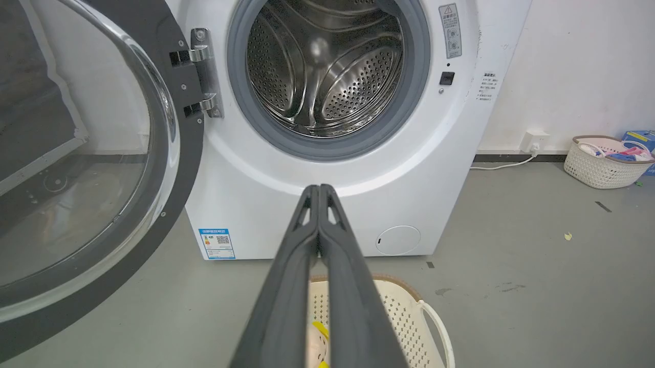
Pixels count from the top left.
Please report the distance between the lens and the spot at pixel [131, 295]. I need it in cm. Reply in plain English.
Maybe 58.7cm.
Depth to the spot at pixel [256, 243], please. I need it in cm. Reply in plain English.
60.6cm.
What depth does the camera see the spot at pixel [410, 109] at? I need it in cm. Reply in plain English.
Looks like 45.6cm.
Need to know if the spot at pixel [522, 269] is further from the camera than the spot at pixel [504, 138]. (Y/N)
N
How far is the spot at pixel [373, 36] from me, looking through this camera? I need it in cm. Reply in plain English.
That's 70.8cm.
